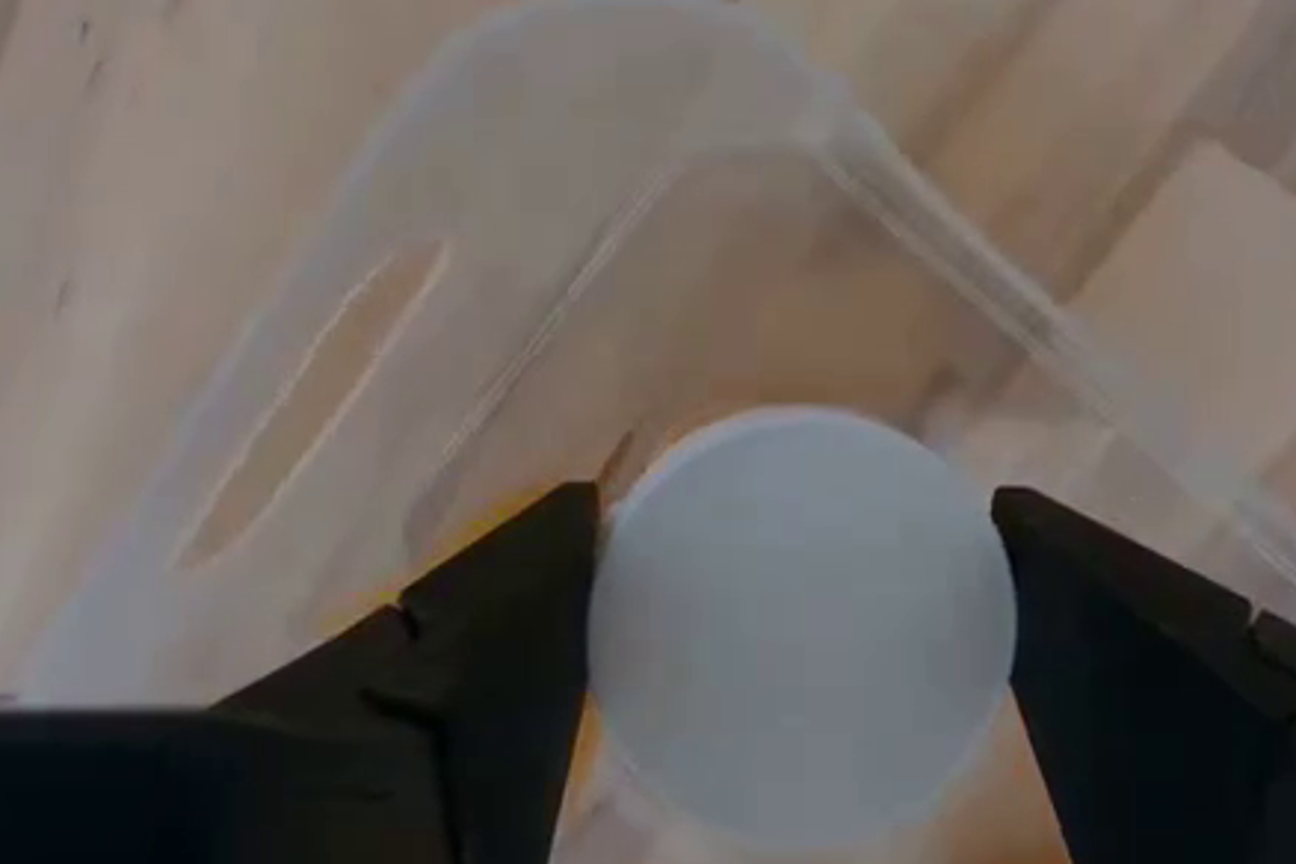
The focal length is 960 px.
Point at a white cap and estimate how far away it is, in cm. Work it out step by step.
Location: (800, 619)
Edge pixels: (590, 631), (1013, 631)
Size in the image = 1013 − 590 = 423 px
Real size ≈ 4.0 cm
Distance = focal length × real size / size in the image = 960 × 4.0 / 423 = 9.1 cm
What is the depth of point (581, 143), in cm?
15.7
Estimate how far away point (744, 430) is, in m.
0.09
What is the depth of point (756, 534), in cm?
9.0
